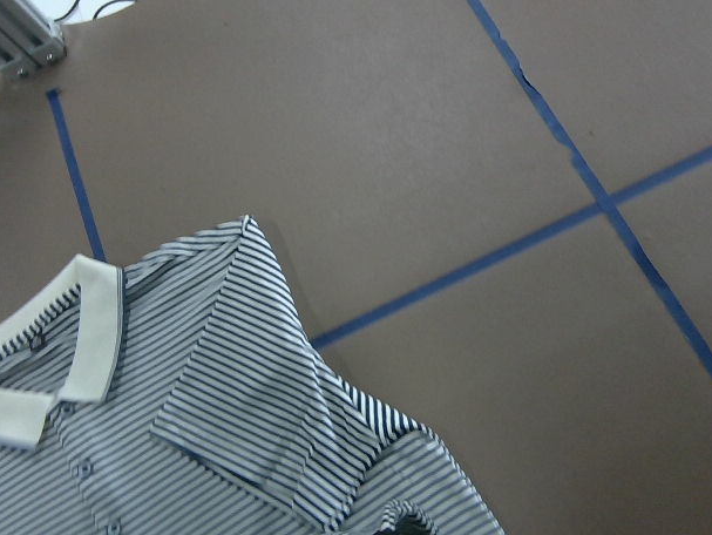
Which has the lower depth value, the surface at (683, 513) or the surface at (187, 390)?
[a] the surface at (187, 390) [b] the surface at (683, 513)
b
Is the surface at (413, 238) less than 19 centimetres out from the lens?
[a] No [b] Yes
a
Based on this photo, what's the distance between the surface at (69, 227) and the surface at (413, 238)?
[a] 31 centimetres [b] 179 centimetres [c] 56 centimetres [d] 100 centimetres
a
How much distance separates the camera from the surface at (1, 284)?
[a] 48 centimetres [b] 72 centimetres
a
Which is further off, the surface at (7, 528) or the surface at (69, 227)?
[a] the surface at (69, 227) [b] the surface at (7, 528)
a
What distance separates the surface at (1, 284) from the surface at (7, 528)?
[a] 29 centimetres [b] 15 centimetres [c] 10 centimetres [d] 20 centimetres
d
